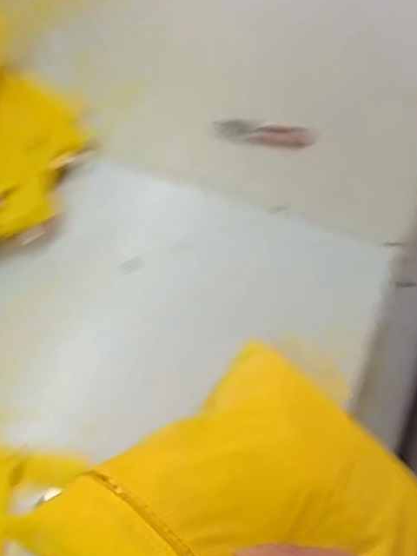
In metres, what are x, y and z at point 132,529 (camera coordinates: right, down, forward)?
(-0.047, 0.156, 0.364)

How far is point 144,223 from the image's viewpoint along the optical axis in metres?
0.644

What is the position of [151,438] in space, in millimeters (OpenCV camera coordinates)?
(-43, 120, 449)

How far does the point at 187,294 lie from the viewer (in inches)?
24.64

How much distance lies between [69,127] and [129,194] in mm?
111

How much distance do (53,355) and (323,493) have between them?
291mm

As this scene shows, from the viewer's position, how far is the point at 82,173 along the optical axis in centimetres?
66.3

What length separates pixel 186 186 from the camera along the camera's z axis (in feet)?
2.134

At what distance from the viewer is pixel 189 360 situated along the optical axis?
2.007ft

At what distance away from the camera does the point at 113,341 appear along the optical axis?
0.610 m

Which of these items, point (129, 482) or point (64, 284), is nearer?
point (129, 482)

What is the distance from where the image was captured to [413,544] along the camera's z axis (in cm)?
45.5

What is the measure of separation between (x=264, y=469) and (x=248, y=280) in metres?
0.224

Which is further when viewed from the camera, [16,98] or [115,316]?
[16,98]

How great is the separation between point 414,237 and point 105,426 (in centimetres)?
35.8

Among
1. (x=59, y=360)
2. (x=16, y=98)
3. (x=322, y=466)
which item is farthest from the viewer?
(x=16, y=98)

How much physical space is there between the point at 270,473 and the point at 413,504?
0.127 m

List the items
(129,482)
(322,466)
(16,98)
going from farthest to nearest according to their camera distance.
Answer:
(16,98)
(322,466)
(129,482)

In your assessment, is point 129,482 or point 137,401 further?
point 137,401

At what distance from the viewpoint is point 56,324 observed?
0.605 meters

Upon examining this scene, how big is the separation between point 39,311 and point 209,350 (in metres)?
0.171

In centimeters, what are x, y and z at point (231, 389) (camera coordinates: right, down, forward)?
(1.9, 9.2, 49.8)

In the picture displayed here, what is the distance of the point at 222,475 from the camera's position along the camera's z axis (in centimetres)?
43.3
